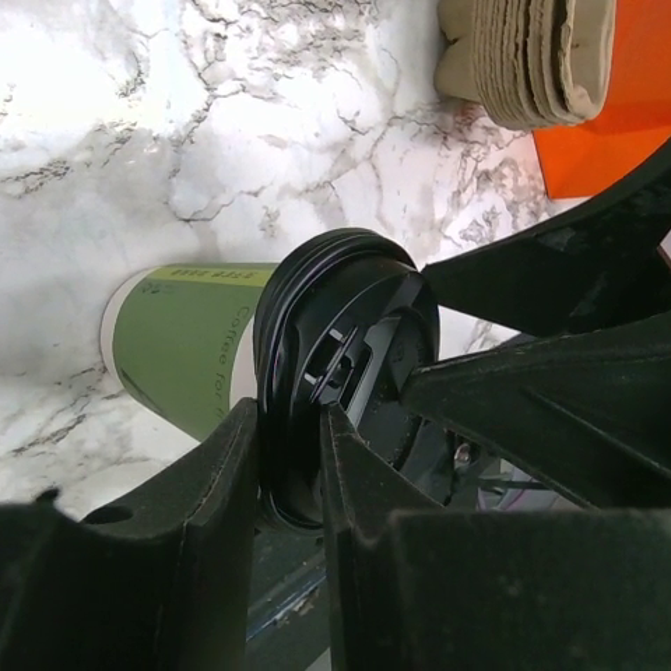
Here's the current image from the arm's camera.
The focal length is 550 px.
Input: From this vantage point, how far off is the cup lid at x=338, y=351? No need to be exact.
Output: 0.14 m
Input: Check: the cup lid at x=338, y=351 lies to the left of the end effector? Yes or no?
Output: No
